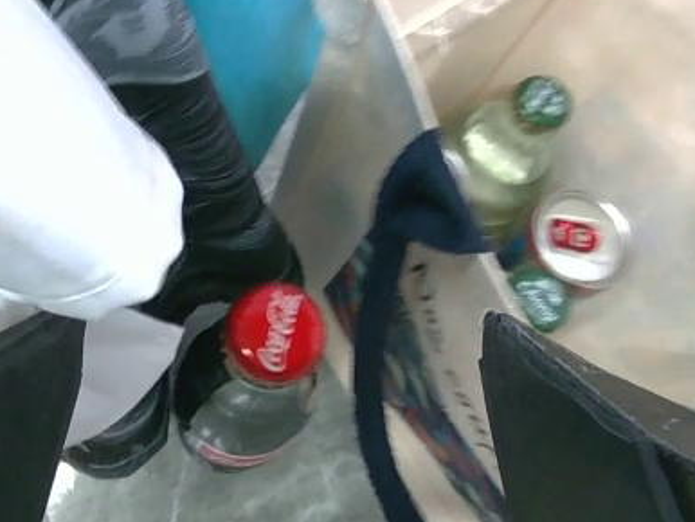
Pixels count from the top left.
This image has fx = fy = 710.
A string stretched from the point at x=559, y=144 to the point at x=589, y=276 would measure 0.084 meters.
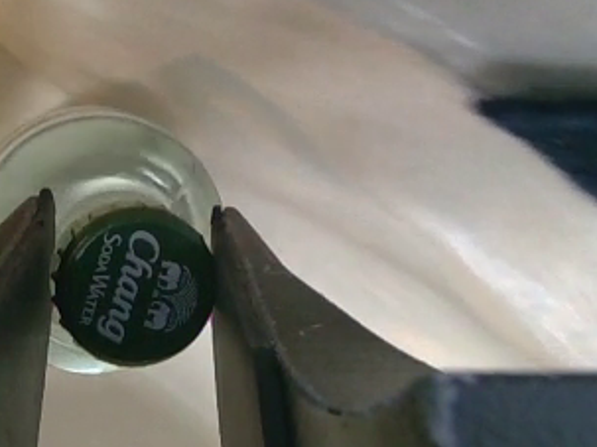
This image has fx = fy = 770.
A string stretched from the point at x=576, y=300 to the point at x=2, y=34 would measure 0.188 meters.
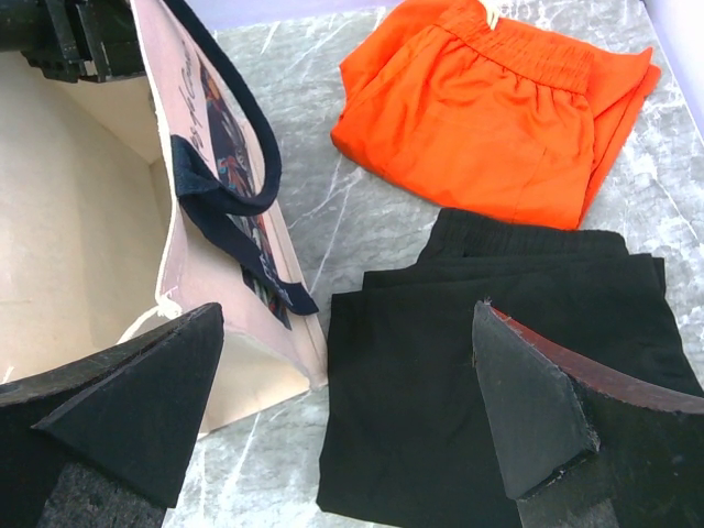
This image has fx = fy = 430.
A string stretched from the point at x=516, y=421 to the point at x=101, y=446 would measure 0.090 meters.
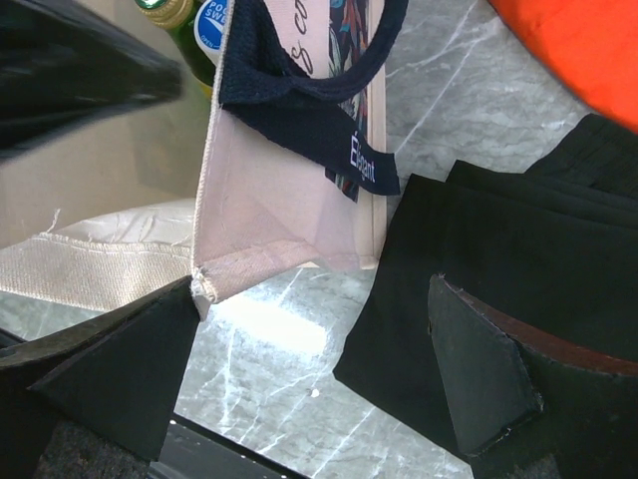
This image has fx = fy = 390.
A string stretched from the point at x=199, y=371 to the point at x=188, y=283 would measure 0.280 meters.
